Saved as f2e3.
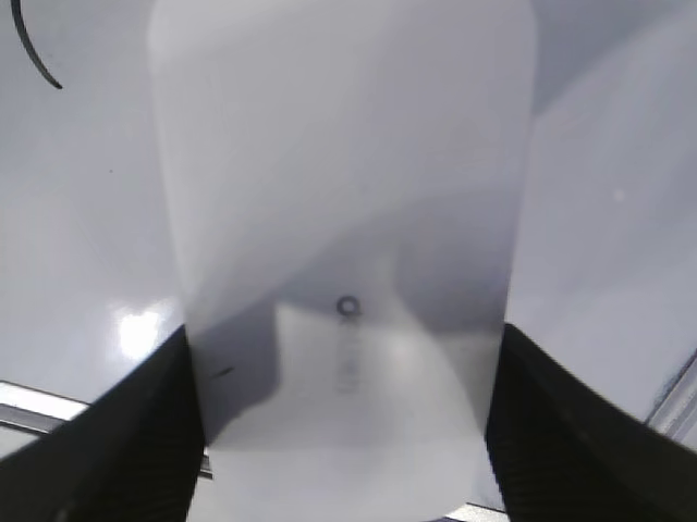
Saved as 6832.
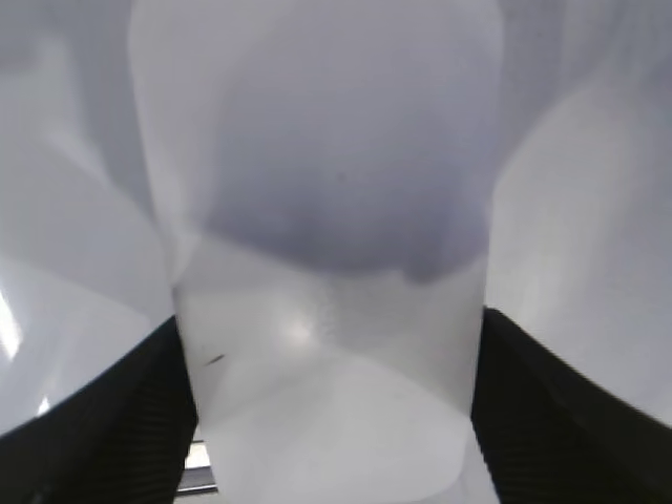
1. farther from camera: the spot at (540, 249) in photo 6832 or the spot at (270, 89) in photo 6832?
spot at (540, 249) in photo 6832
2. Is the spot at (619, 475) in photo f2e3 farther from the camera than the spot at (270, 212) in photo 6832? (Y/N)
N.
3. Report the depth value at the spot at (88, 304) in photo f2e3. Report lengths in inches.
7.9
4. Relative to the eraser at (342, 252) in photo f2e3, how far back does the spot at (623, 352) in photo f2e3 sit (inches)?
5.4
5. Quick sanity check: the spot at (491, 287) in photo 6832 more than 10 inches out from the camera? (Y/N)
N.
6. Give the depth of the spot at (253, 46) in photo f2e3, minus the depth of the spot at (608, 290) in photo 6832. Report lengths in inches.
-3.2
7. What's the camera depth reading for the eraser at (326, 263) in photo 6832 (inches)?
3.7
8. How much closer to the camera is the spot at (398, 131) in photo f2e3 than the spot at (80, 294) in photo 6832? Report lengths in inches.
2.0
